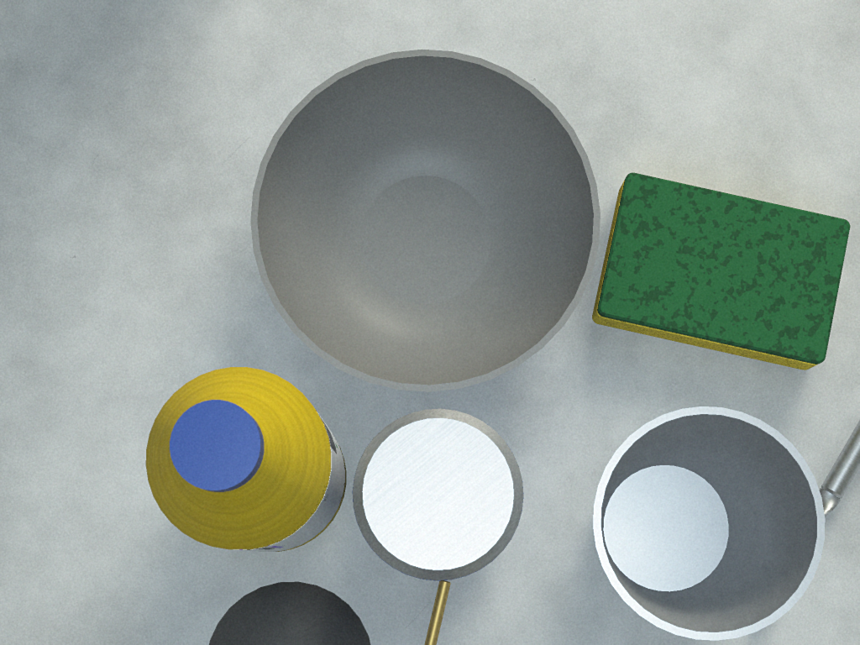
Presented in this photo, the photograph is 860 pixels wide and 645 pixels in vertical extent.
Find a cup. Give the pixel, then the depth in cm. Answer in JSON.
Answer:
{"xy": [709, 523], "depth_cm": 71.3}

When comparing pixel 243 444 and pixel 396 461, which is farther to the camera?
pixel 396 461

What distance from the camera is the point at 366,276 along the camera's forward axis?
0.729 metres

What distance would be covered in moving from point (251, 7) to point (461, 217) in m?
0.146

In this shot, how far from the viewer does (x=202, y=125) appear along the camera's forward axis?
74.4 cm

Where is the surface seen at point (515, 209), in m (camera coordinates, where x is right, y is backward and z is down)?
(0.040, -0.732, -0.053)

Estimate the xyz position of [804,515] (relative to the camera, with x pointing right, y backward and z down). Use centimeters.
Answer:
(14.9, -62.1, 7.7)

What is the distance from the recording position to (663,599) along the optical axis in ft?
2.235

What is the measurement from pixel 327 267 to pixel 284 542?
160 mm

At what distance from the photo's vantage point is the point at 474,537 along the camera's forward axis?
59.5 cm

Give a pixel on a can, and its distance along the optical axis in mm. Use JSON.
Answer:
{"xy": [437, 495], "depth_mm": 597}

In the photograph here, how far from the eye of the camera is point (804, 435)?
0.724m

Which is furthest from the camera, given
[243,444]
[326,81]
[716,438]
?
[326,81]

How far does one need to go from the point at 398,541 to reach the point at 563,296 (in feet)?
0.513

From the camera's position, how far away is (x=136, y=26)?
0.752m

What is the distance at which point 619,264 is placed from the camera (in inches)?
27.81

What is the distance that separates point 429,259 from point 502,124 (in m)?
0.071

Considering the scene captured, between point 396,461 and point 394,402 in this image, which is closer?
point 396,461

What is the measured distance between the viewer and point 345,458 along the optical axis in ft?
2.365
